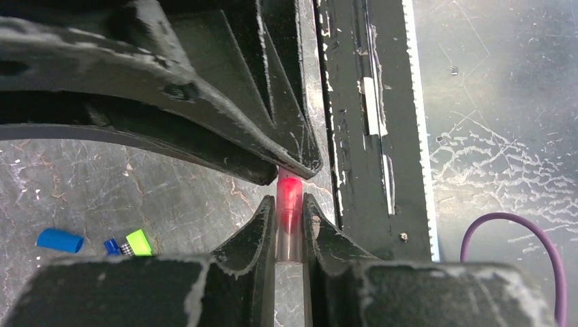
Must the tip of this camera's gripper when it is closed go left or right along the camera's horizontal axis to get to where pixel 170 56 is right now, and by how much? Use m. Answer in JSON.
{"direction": "left", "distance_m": 0.026}

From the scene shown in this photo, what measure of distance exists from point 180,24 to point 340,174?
0.278 metres

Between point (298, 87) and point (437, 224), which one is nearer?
point (298, 87)

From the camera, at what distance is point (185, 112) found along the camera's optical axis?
0.272ft

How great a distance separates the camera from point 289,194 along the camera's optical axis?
13.5 cm

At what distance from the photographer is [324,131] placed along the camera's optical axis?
33.9 centimetres

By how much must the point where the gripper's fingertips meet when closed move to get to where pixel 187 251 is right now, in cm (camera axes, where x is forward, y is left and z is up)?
(14.8, 10.5, -7.0)

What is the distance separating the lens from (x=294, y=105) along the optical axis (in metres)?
0.123

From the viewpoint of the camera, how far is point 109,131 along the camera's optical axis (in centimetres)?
9.5

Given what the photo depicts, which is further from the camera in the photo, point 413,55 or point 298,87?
point 413,55

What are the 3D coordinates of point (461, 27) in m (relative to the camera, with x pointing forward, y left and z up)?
(0.390, -0.225, 0.183)

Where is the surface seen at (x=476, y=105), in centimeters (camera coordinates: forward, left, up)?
(39.1, -24.5, 7.8)

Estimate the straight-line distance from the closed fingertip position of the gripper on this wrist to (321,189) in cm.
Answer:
19.0

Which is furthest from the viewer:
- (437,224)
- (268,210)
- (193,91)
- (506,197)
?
(506,197)

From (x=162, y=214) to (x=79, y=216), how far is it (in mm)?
73

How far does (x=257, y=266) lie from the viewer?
2.67 inches

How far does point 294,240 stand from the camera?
12.8 centimetres

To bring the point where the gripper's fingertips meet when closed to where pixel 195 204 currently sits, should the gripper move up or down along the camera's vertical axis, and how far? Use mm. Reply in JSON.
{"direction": "down", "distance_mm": 23}

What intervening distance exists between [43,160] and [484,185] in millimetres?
501

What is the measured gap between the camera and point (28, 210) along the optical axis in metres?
0.264

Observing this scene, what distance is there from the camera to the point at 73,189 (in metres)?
0.273

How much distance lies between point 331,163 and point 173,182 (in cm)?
17.2

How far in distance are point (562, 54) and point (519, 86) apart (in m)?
0.100

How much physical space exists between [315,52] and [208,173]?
0.181 m

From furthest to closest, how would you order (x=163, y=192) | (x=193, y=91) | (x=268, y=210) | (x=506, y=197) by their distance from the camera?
(x=506, y=197) → (x=163, y=192) → (x=268, y=210) → (x=193, y=91)

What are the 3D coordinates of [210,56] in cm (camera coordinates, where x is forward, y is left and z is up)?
(8.9, 2.5, 3.3)
